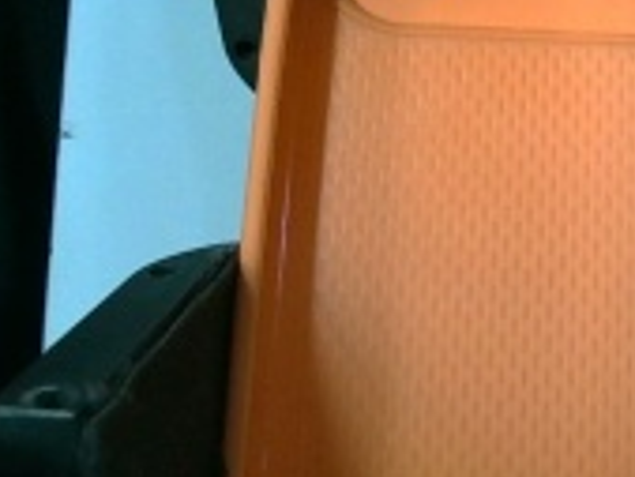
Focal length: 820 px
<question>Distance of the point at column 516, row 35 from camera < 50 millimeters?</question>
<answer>No</answer>
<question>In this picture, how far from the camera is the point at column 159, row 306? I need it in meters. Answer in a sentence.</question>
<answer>Seen from the camera, the point at column 159, row 306 lies at a depth of 0.07 meters.</answer>
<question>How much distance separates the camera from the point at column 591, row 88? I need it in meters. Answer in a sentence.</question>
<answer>Seen from the camera, the point at column 591, row 88 lies at a depth of 0.09 meters.</answer>
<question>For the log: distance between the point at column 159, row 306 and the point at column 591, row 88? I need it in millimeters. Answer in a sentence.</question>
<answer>The distance from the point at column 159, row 306 to the point at column 591, row 88 is 51 millimeters.</answer>
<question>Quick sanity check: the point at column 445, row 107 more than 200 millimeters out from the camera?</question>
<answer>No</answer>
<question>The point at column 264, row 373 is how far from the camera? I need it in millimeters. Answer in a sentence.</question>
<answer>Seen from the camera, the point at column 264, row 373 lies at a depth of 85 millimeters.</answer>
